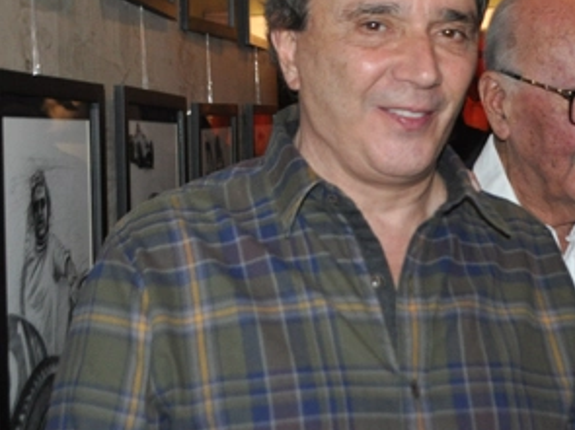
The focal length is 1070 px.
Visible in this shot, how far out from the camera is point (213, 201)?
1.35 m

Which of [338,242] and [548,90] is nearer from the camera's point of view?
[338,242]

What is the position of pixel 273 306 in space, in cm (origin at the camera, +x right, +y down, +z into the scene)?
(-1, 11, 128)

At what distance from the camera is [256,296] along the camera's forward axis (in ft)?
4.20

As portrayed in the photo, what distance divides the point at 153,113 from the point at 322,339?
3.37ft

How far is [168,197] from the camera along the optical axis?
1.34 metres

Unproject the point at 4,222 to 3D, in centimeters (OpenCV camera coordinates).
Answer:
(-35, 1, 141)

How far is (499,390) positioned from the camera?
133cm

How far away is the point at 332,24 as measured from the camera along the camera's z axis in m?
1.35

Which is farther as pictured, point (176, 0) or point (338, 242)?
point (176, 0)

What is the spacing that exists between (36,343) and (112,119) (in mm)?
546

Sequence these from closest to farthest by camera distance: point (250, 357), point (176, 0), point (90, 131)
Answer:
point (250, 357) → point (90, 131) → point (176, 0)

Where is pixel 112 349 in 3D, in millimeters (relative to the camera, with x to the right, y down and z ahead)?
(-188, 144, 1208)

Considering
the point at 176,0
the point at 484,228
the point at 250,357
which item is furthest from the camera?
the point at 176,0

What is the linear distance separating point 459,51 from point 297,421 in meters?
0.50

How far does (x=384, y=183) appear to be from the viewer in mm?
1367

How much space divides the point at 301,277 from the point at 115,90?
78 centimetres

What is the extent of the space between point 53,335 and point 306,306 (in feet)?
1.60

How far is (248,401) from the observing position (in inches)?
48.6

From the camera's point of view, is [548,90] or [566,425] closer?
[566,425]

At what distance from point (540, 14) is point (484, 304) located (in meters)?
0.75

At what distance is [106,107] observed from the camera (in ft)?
6.29

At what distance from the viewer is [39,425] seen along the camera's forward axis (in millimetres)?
1545
